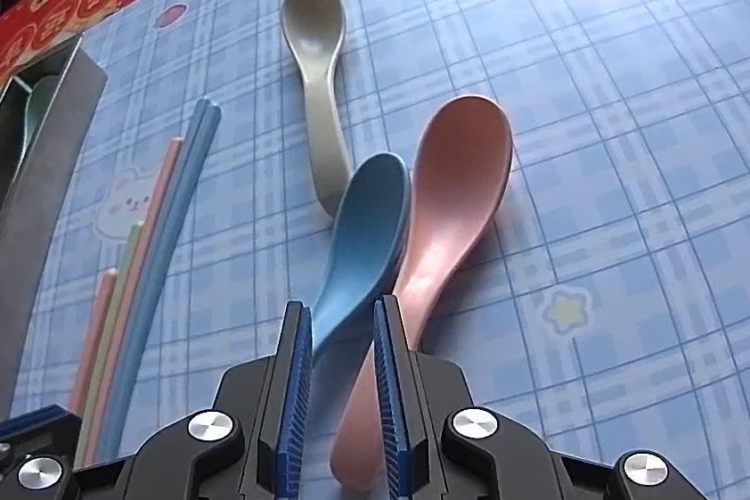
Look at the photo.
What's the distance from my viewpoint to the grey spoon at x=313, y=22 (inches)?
11.3 inches
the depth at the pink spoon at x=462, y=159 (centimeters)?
20.1 centimeters
